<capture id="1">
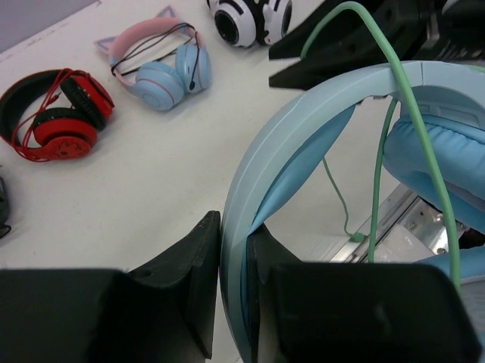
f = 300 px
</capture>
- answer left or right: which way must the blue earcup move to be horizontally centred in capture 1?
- right
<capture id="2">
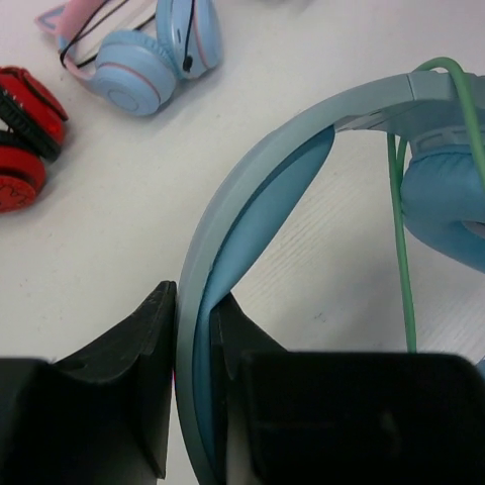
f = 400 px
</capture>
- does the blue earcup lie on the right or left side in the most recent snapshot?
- left
